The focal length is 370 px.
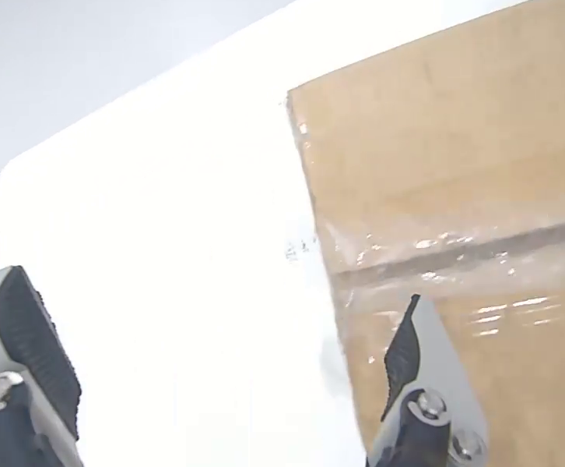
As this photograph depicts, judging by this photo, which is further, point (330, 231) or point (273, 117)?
point (273, 117)

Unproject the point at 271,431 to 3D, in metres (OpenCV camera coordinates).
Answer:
(-0.008, 0.185, 0.332)

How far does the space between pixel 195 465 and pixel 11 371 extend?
1.096ft

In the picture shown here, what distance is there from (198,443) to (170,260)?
0.640 feet

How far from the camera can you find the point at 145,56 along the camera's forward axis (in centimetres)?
133.2

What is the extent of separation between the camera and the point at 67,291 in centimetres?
42.7

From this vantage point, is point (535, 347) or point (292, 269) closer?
point (535, 347)

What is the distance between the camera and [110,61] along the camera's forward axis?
137.3 cm

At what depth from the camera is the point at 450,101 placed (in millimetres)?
206

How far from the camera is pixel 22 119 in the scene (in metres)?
1.42

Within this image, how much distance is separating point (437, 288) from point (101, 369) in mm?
373

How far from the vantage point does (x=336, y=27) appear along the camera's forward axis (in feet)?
1.41

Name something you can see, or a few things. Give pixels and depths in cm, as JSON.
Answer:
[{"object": "box", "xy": [531, 193], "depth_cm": 18.3}]

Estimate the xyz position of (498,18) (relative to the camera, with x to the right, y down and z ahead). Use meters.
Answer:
(0.110, -0.109, 0.213)

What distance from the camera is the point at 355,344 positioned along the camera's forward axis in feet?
0.58

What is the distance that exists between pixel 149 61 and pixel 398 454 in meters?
1.49

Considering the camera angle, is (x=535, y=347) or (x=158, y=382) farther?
(x=158, y=382)

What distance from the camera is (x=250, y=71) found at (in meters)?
0.44
